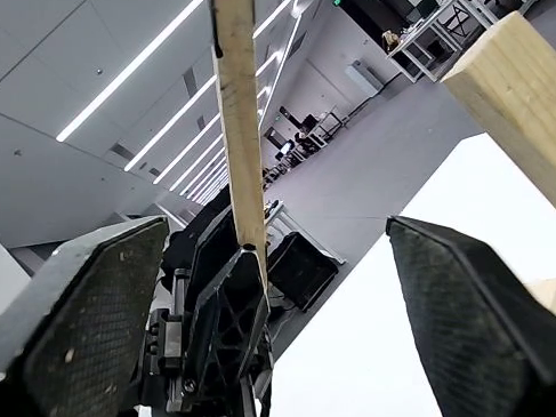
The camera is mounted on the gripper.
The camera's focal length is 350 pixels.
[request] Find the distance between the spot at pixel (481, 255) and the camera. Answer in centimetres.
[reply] 6.6 cm
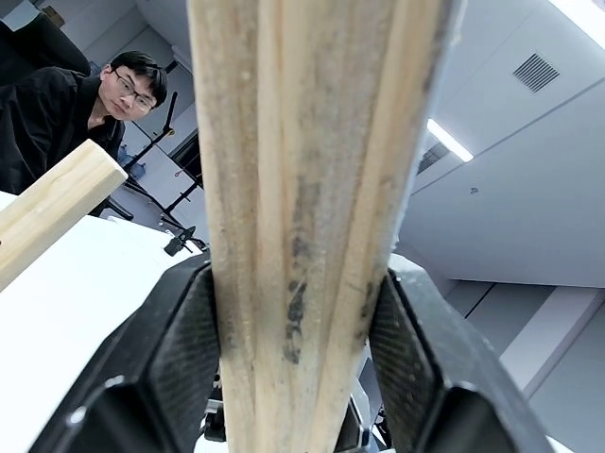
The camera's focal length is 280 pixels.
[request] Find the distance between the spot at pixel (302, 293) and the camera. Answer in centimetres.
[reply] 6.8 cm
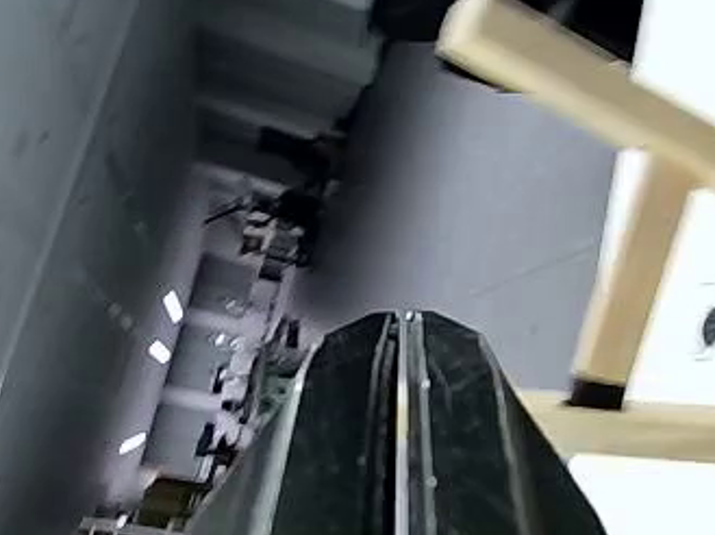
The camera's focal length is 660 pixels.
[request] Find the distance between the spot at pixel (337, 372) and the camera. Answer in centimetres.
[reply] 7.2 cm
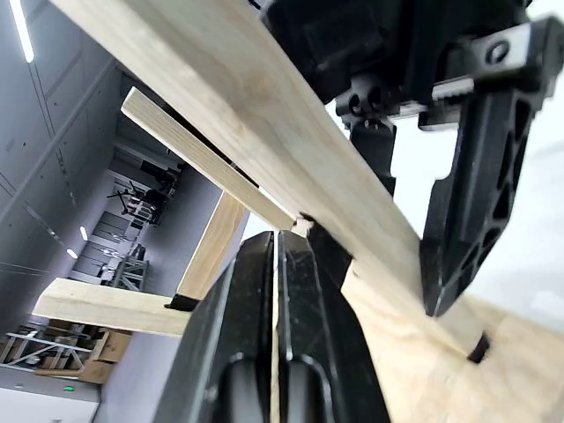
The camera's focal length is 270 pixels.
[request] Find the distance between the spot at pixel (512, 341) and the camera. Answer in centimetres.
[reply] 15.0 cm
